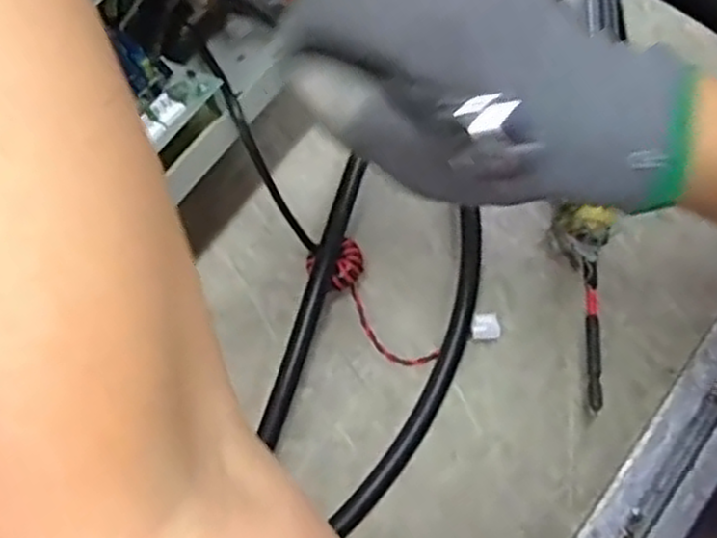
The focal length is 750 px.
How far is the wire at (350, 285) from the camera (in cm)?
38.2
